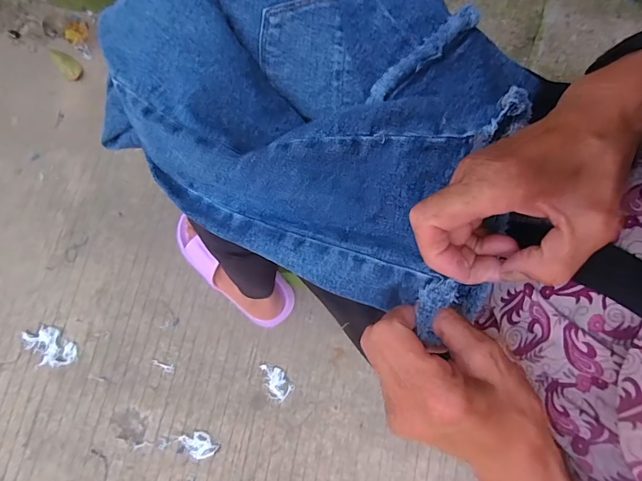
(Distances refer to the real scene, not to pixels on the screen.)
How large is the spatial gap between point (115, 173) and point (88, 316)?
26.2 centimetres

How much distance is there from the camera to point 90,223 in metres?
0.76

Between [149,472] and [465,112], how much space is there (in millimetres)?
750

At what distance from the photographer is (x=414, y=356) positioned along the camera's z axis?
0.698 feet

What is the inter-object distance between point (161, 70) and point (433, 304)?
26.6cm

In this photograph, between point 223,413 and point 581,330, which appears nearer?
point 581,330

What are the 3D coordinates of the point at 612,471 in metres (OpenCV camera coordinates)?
(0.183, 0.144, 0.255)

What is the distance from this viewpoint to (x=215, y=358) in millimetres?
733

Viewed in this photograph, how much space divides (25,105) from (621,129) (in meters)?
0.97

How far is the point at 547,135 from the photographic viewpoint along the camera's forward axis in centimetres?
20.1

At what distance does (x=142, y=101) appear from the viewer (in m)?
0.31

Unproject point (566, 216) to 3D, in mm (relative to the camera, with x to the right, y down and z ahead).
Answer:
(123, -12, 195)

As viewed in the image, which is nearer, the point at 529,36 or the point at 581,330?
the point at 581,330

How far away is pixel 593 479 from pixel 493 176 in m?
0.22

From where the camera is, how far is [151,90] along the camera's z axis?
310mm

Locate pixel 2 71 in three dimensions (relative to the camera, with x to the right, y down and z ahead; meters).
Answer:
(-0.630, -0.339, 0.805)

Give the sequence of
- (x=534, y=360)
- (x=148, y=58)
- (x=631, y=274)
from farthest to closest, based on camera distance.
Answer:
(x=148, y=58)
(x=534, y=360)
(x=631, y=274)

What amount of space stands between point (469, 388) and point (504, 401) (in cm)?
2.5

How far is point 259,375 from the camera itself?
0.73m

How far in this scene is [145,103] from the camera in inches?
12.19

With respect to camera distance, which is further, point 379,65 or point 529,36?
point 529,36

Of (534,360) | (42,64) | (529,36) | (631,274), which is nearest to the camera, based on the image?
(631,274)

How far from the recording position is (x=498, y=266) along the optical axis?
22.8 centimetres
